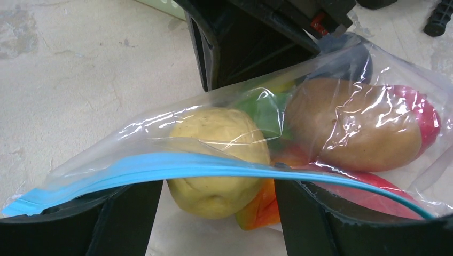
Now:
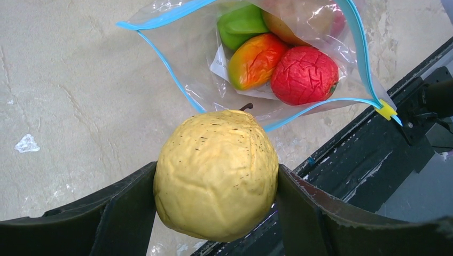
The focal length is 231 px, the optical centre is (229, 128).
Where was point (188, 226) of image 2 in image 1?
moved
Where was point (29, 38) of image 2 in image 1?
[77, 146]
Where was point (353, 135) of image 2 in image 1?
out of view
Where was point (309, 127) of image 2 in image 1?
hidden
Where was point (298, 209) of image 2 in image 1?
on the gripper
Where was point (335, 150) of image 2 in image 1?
out of view
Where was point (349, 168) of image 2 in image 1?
out of view
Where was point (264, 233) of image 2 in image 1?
out of view
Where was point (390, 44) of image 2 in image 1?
out of view
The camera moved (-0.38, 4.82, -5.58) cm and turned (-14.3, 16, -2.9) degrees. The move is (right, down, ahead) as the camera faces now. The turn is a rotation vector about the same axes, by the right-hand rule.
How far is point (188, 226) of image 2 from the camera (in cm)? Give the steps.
In image 1: it moved, so can't triangulate
Estimated depth ≈ 10.9 cm
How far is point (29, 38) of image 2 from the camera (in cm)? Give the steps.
In image 1: (77, 146)
Lens distortion: small
With the camera's turn undone = (77, 146) rotated by (14.3, -16, 2.9) degrees = (-44, 72)
Parallax in x = -44 − 29 = -73 px
Pixels from centre = -44 − 229 = -273 px
Depth = (focal length × move right − pixels from centre × move ahead) / parallax = (231 × (-0.38) − (-273) × (-5.58)) / (-73) = (-87.78 − 1523.34) / (-73) = -1611.12 / (-73) = 22.1 cm
